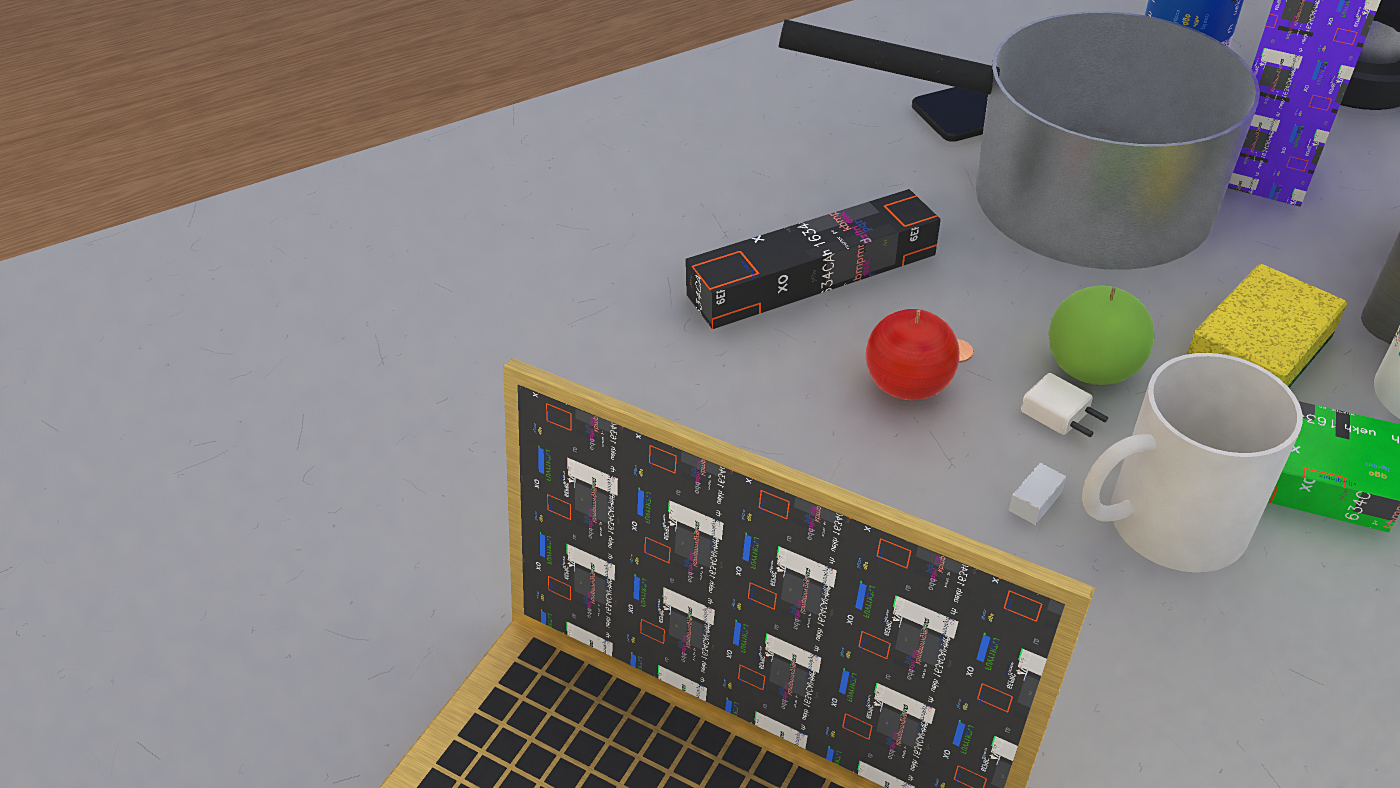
Question: Taking the mug at (1191,481) as the reference, how far behind it is the spot at pixel (1087,128) in depth, in metres? Answer in a sentence.
Answer: In this image, the spot at pixel (1087,128) is behind the mug at (1191,481) by roughly 0.391 meters.

Question: Where along the depth axis is the spot at pixel (1197,389), counting from the camera, in metres? Answer in a sentence.
Answer: From the lens, the spot at pixel (1197,389) is about 0.788 meters away.

Question: So how far away from us is the block at (1037,493) in this picture, in metres? Answer in a sentence.
Answer: From the viewpoint of this photo, the block at (1037,493) is 0.808 meters away.

Question: Checking: how far is the box at (810,257) from my camera right now, in metres? Answer in a sentence.
Answer: The box at (810,257) has a depth from the camera of 0.950 meters.

Question: please estimate depth for the spot at pixel (593,740)
Give it in metres. Answer in a sentence.
Answer: In this image, the depth of the spot at pixel (593,740) is roughly 0.691 meters.

Question: Relative to the spot at pixel (861,673), how far back does the spot at pixel (1165,462) sit, in metres? Answer in a sentence.
Answer: The additional distance from the camera to the spot at pixel (1165,462), beyond the spot at pixel (861,673), is 0.114 meters.

Question: Camera-to-plug at (1059,405) range, in metres? Answer in a sentence.
Answer: Along the camera's viewing axis, the plug at (1059,405) is 0.862 meters out.

Question: From this vantage point, how far off is the spot at pixel (496,401), in metres? Answer in a sentence.
Answer: The camera sees the spot at pixel (496,401) at a depth of 0.898 meters.

